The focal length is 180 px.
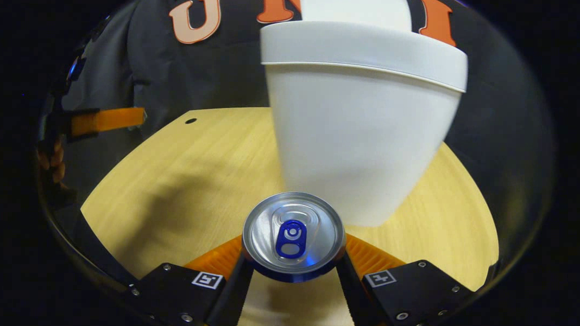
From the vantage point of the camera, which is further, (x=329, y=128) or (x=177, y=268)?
(x=329, y=128)

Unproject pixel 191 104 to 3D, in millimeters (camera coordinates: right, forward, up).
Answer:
(-479, 747, 334)

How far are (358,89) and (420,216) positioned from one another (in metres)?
0.25

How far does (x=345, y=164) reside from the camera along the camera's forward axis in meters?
0.16

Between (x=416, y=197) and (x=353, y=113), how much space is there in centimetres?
24.5

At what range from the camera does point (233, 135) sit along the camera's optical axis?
1.482 ft

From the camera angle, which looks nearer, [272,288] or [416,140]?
[416,140]

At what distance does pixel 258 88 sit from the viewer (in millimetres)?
622

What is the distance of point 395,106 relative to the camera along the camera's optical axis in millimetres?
110

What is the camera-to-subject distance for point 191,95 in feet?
2.30

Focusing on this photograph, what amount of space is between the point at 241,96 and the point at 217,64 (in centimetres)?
19.4

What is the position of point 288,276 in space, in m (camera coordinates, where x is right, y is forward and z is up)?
(-0.001, 0.084, -0.074)

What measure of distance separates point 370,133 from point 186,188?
32.5 centimetres

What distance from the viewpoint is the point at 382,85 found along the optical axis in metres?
0.10

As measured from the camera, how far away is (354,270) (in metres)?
0.08

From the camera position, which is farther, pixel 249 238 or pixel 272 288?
pixel 272 288

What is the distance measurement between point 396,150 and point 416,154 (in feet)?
0.07

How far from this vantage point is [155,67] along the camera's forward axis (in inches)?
22.93

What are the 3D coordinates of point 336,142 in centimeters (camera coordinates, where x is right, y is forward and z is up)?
(3.9, 14.7, 2.0)

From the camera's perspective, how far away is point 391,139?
0.421ft

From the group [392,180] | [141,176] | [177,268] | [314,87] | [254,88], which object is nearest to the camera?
[177,268]

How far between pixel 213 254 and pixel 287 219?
5.9 cm

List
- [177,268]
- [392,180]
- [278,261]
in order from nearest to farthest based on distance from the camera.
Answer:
1. [177,268]
2. [278,261]
3. [392,180]
